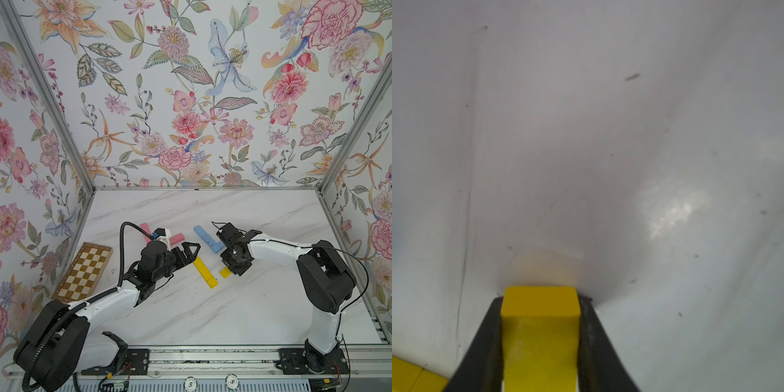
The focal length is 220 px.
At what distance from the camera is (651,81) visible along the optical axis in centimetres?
6.9

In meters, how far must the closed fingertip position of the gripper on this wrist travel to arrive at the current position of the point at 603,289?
0.029

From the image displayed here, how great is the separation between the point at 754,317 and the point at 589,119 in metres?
0.093

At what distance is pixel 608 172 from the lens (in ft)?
0.260

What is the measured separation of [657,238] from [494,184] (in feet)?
0.209

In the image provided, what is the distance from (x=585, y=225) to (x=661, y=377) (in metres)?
0.081

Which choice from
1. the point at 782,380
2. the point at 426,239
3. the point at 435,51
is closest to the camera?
the point at 435,51

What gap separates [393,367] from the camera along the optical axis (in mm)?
113

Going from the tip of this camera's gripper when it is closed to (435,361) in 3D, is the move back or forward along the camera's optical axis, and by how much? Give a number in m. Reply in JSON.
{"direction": "forward", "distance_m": 0.025}

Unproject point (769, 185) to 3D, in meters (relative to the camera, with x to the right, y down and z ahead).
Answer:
(0.053, -0.003, 0.081)

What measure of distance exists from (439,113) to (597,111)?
0.183ft

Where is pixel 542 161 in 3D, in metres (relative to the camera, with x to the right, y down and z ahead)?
(-0.017, -0.012, 0.077)

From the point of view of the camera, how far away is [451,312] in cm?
10.5

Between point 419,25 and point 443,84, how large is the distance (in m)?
0.017

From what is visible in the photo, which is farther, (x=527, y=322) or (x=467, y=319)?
(x=467, y=319)

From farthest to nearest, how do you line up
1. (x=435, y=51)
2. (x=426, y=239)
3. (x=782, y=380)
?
(x=782, y=380) → (x=426, y=239) → (x=435, y=51)

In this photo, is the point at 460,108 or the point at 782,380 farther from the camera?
the point at 782,380

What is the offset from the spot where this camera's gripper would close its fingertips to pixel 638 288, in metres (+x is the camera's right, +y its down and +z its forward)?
(0.040, -0.012, 0.003)

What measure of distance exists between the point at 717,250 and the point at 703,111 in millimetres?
45

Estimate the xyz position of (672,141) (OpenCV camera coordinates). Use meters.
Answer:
(0.025, -0.016, 0.076)

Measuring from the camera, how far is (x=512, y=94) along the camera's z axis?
6.8cm

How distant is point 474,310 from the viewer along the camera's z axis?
0.342 feet

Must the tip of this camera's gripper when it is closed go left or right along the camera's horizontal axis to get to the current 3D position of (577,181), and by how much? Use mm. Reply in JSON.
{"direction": "right", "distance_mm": 17}

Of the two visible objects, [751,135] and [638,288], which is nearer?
[751,135]

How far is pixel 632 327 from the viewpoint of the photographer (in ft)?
0.345

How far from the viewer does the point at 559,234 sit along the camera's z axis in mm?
89

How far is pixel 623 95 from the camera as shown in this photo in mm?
70
